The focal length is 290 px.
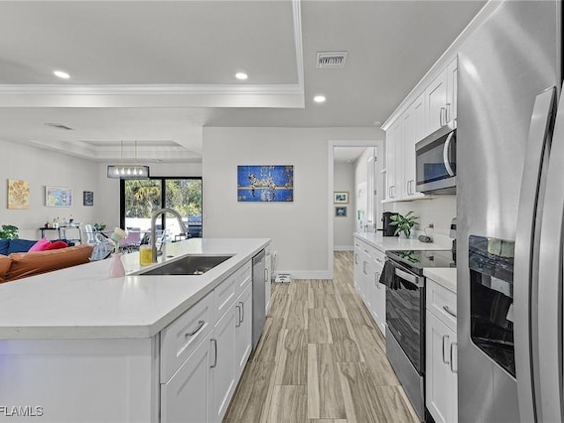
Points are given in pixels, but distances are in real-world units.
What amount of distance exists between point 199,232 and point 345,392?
300 inches

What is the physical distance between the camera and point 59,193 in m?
7.70

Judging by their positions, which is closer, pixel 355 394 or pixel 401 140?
pixel 355 394

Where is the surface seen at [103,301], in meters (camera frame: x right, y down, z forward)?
(-0.64, 0.32, 1.07)

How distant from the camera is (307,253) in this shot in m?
5.25

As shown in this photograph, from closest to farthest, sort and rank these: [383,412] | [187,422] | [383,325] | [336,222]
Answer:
[187,422] → [383,412] → [383,325] → [336,222]

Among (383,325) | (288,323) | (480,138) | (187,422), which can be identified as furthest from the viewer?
(288,323)

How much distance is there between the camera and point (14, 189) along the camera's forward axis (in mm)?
6598

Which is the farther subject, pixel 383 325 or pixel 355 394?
pixel 383 325

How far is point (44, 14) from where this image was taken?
252 centimetres

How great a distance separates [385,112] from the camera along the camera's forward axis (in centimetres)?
427

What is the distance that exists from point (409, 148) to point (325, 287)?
2.55 metres

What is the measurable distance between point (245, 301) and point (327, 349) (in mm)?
970

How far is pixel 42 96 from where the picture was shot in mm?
4059

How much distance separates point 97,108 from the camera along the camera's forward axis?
4198 mm

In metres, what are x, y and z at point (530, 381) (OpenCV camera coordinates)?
(0.49, 0.33, 0.55)

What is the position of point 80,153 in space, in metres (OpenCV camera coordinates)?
(-5.24, -1.52, 7.78)

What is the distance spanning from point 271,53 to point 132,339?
2965mm

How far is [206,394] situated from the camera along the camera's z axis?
1.27 meters

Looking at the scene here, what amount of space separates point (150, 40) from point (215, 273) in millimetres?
2556

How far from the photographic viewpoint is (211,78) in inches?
145

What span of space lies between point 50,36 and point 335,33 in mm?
2678
